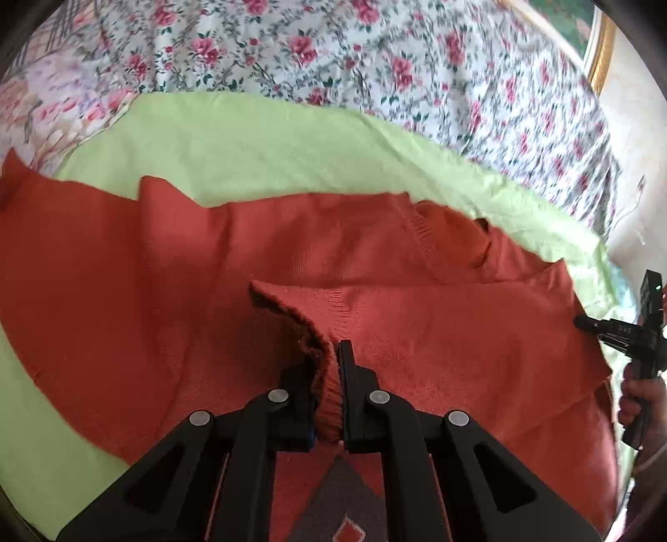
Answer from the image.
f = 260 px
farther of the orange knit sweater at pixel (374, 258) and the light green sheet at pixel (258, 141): the light green sheet
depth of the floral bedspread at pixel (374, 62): 26 centimetres
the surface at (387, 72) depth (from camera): 27 centimetres
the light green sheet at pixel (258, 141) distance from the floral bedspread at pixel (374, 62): 21 centimetres
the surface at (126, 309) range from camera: 12 centimetres
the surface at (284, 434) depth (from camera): 7 centimetres
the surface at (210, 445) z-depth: 6 centimetres
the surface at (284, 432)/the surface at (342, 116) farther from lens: the surface at (342, 116)
